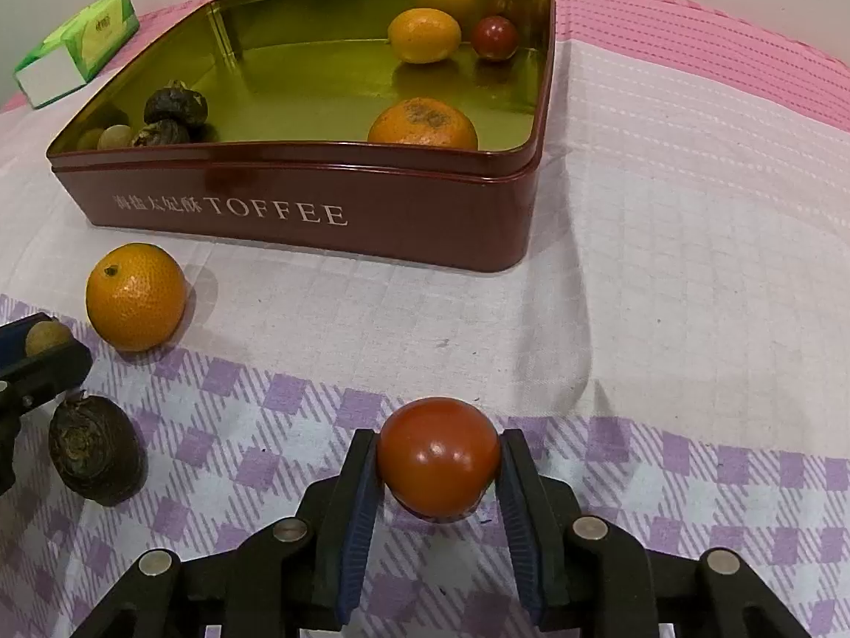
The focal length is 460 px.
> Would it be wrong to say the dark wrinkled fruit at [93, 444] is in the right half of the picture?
Yes
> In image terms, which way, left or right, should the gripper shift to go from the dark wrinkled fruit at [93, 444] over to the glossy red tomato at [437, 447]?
Right
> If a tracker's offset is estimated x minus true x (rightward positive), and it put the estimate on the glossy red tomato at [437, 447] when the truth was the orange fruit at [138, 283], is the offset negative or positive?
Positive
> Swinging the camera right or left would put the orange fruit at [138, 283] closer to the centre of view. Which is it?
Left
